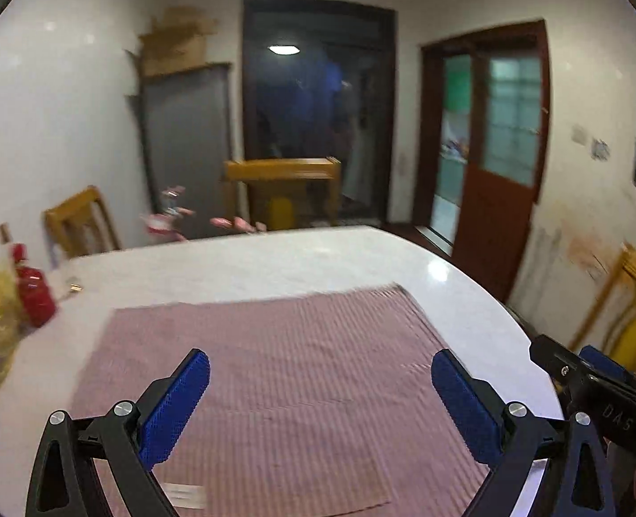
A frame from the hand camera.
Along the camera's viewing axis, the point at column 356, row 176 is 9.6 feet out.
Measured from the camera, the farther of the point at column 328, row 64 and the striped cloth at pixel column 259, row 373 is the point at column 328, row 64.
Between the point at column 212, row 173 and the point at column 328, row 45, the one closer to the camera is the point at column 212, row 173.
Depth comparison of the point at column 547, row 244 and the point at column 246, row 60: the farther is the point at column 246, row 60.
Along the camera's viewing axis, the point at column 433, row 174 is 9.1 feet out.
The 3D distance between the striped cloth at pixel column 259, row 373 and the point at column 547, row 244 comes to 5.8 feet.
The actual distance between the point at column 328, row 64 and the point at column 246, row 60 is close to 2.6 feet.
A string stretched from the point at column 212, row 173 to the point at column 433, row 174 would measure 7.5 feet.
